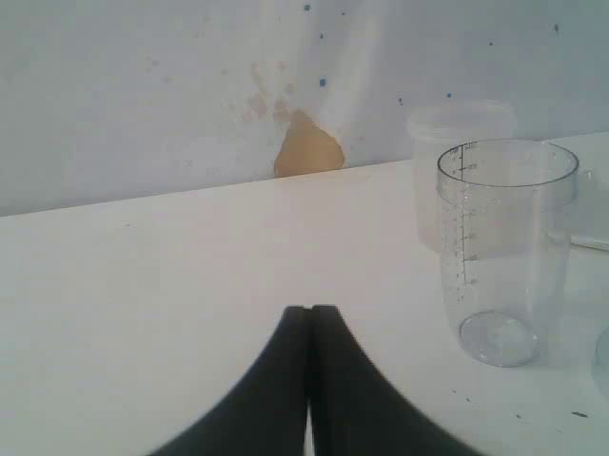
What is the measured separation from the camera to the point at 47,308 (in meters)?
0.489

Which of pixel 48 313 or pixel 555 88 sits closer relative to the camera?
pixel 48 313

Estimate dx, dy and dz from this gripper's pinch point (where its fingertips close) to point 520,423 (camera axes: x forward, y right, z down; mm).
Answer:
(186, 139, 108)

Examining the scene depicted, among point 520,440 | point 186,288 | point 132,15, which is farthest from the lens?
point 132,15

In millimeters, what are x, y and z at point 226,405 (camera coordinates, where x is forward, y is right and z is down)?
(73, -12, 31)

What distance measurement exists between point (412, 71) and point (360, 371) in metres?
0.650

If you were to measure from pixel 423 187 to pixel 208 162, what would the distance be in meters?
0.369

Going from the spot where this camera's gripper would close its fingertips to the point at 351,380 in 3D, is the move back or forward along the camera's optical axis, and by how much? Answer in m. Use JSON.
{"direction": "back", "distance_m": 0.039}

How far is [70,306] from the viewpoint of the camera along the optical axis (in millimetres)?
486

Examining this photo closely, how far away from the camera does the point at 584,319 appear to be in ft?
1.245

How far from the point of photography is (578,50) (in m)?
0.669

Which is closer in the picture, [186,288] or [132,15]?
[186,288]

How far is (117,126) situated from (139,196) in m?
0.114

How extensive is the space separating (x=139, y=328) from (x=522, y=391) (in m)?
0.325

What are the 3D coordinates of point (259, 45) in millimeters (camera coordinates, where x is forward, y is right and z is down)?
(647, -60, -223)

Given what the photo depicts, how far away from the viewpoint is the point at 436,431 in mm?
67

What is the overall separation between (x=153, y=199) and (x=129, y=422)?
409 mm

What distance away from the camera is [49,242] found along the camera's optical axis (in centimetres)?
62.4

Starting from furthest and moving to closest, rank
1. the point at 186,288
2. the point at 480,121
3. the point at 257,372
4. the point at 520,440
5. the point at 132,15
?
the point at 132,15, the point at 186,288, the point at 480,121, the point at 520,440, the point at 257,372

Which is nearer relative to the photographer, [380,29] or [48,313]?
[48,313]

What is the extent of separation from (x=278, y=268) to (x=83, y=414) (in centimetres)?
21.8

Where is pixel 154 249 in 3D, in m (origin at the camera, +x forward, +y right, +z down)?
(0.569, -0.180, 0.052)

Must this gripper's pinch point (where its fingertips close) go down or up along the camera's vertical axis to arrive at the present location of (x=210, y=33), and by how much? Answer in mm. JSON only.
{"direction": "up", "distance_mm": 266}

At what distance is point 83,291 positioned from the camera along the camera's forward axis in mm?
508

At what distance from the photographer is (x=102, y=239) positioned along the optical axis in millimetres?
610

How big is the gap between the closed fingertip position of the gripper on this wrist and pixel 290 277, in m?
0.365

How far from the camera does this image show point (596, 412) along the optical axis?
1.000ft
